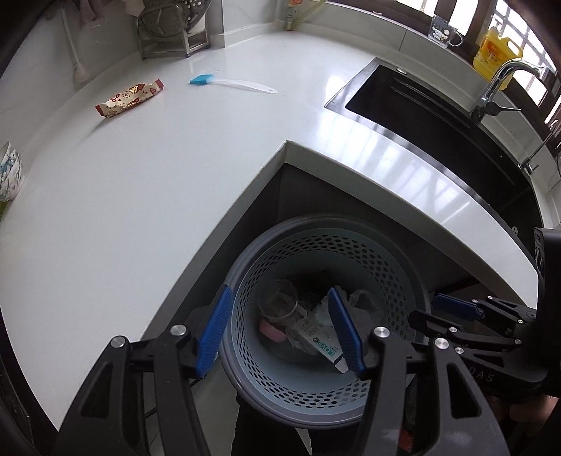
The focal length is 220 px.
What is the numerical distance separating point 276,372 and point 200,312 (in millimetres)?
286

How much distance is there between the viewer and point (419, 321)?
0.145m

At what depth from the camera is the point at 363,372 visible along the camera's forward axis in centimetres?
6.1

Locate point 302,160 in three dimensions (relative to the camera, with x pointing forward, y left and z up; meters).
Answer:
(0.236, -0.025, 0.085)

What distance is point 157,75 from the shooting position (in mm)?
307

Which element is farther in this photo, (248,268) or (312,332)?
(312,332)

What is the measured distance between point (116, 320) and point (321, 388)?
0.968 feet

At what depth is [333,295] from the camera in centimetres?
10.8

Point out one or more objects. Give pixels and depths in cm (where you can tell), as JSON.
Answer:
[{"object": "dish rack", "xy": [171, 32]}, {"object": "red-and-cream snack wrapper", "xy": [129, 98], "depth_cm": 23.9}, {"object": "black sink", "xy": [438, 122], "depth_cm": 42.7}, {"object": "perforated blue-grey trash basket", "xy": [393, 267], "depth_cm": 27.1}, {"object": "clear plastic cup", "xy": [279, 298]}, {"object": "blue-headed brush", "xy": [231, 84], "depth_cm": 27.4}]

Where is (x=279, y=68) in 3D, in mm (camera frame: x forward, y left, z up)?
(309, 1, 306)

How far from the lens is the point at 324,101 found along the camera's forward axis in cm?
26.3

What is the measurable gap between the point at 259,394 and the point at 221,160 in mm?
250

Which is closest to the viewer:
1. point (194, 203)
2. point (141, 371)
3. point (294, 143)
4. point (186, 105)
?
point (141, 371)

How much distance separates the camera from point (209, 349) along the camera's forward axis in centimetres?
7.6

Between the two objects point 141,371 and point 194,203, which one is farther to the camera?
point 194,203

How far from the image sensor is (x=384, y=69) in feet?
1.311

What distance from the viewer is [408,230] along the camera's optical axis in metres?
0.244

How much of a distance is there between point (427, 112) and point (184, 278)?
68.0cm
